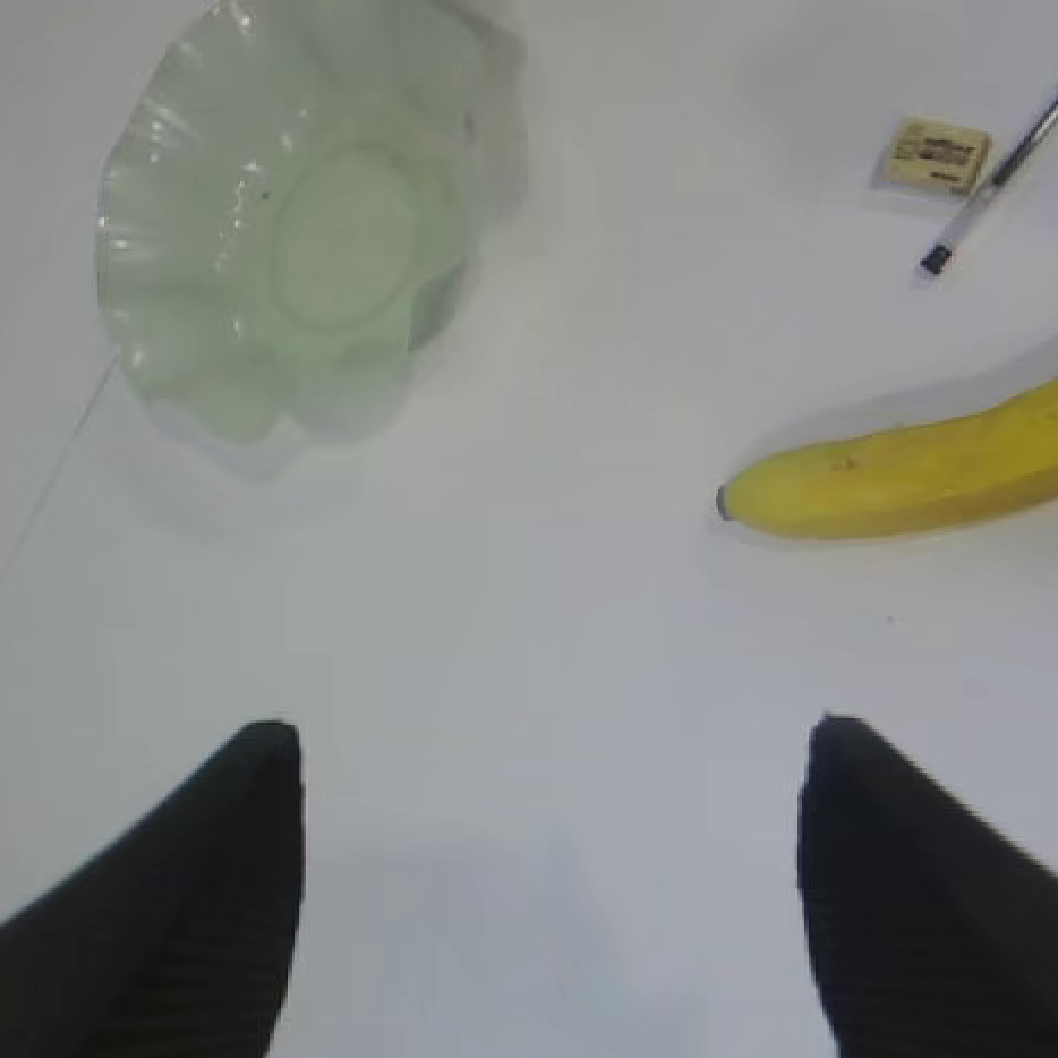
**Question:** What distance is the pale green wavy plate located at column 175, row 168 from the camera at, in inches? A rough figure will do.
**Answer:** around 21 inches

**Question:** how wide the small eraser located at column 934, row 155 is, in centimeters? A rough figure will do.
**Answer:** around 3 centimeters

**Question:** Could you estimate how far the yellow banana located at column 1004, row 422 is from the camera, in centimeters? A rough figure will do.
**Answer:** around 36 centimeters

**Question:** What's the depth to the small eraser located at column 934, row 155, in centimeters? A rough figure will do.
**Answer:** around 41 centimeters

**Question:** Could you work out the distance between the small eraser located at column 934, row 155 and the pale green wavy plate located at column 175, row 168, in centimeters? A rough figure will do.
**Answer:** around 35 centimeters

